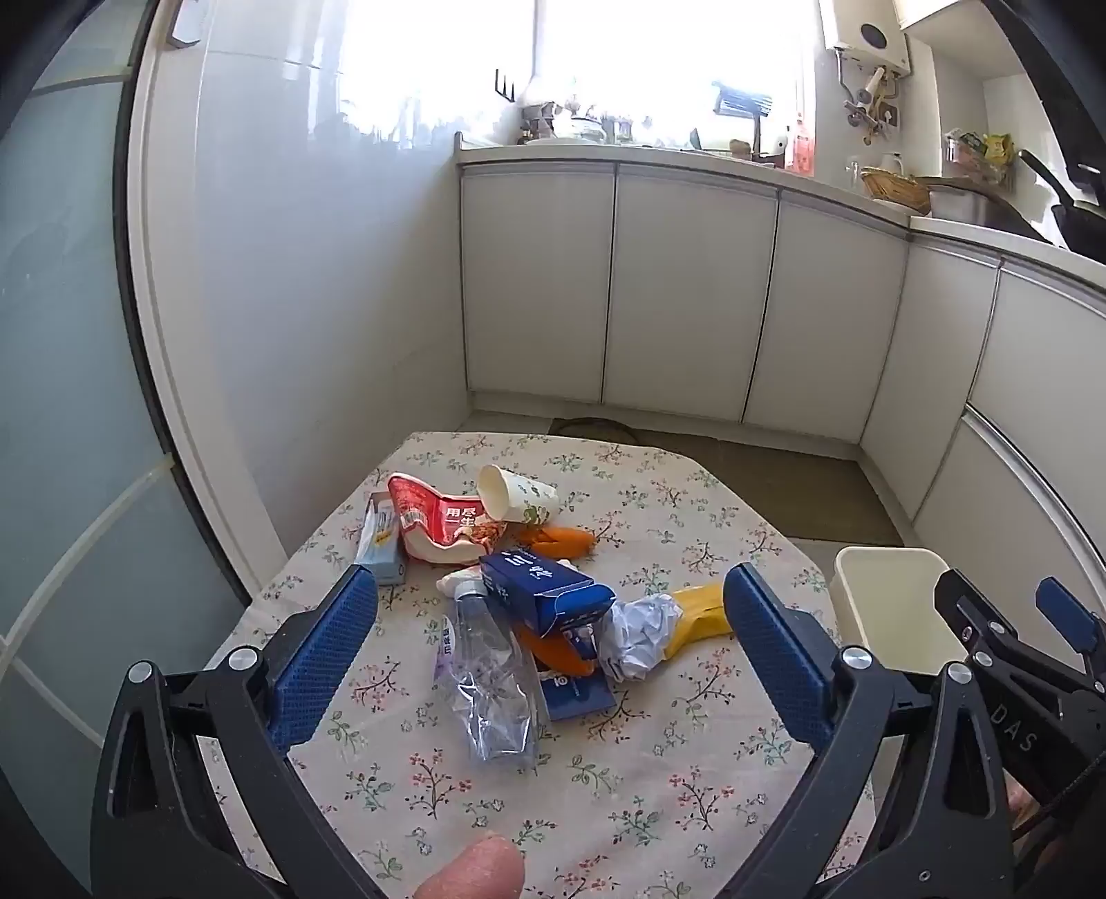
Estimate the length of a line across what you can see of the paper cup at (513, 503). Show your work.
True size ≈ 5.4 cm
Endpoints: (507, 521), (524, 476)
Size in the image = sqrt((524 - 507)^2 + (521 - 476)^2) = 48 px
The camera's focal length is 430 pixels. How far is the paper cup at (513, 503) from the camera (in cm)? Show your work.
Depth = focal length * true size / size in the image = 430 * 5.4 / 48 = 48.4 cm
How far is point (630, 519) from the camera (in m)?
0.51
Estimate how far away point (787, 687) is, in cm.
6.9
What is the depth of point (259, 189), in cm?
40.3
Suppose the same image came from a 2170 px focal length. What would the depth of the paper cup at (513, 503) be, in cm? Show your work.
Depth = focal length * true size / size in the image = 2170 * 5.4 / 48 = 244.1 cm
